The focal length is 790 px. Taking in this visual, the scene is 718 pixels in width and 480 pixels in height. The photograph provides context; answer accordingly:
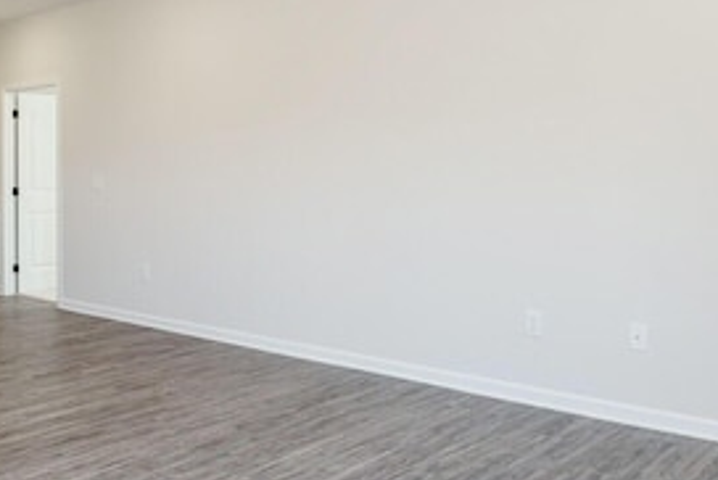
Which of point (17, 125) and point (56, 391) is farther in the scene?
point (17, 125)

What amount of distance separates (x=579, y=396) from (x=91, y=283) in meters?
4.26

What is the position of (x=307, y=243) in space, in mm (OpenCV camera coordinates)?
(-385, 16, 5550)

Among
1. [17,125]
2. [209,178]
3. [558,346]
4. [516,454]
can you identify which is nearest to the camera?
[516,454]

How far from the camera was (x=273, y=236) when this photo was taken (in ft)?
18.8

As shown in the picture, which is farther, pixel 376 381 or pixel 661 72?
pixel 376 381

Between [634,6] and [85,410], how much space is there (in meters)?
3.54

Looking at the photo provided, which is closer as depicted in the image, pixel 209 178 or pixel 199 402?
pixel 199 402

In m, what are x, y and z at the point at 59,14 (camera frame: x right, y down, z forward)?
(-2.80, -2.11, 6.89)

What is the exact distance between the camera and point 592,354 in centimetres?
450

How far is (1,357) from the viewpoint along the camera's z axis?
5.26m

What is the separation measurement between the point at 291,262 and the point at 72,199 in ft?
8.34

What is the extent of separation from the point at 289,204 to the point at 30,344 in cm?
220

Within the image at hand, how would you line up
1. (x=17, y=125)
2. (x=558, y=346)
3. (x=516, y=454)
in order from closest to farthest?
1. (x=516, y=454)
2. (x=558, y=346)
3. (x=17, y=125)

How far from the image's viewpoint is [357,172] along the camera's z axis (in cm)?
526

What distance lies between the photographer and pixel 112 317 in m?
6.72

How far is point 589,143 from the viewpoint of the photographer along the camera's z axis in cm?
441

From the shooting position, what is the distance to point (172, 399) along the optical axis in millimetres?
4476

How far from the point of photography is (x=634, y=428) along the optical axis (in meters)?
4.34

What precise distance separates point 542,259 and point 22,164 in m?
5.35

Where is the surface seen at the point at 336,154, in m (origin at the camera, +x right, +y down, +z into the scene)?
(-0.17, -0.59, 5.35)

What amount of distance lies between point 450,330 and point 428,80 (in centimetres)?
151

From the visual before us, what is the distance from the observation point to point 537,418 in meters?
4.46
